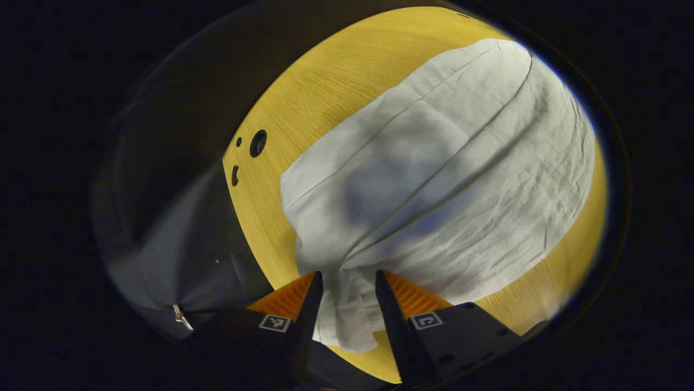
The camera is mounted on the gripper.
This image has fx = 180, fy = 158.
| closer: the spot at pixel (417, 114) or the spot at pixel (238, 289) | The spot at pixel (417, 114) |
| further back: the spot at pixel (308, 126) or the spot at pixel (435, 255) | The spot at pixel (308, 126) |
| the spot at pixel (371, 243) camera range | 138 millimetres |
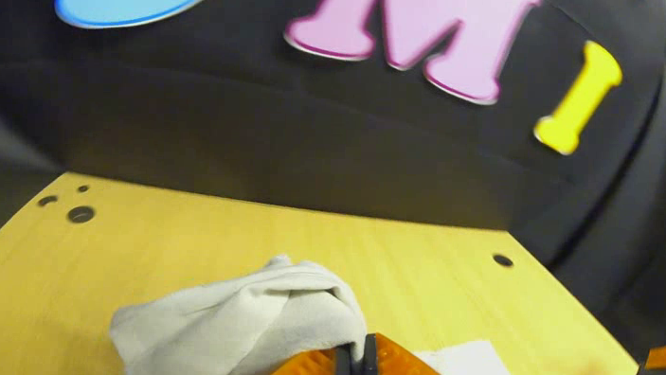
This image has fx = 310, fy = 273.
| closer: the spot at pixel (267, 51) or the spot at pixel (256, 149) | The spot at pixel (267, 51) |
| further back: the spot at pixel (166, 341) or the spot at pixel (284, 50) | The spot at pixel (284, 50) |
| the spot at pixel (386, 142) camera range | 422 millimetres |
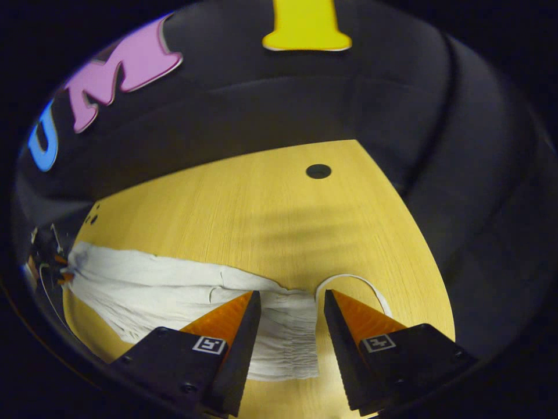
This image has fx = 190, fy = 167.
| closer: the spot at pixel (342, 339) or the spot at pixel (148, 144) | The spot at pixel (342, 339) |
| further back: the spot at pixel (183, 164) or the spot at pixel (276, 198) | The spot at pixel (183, 164) |
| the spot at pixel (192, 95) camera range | 264 millimetres |
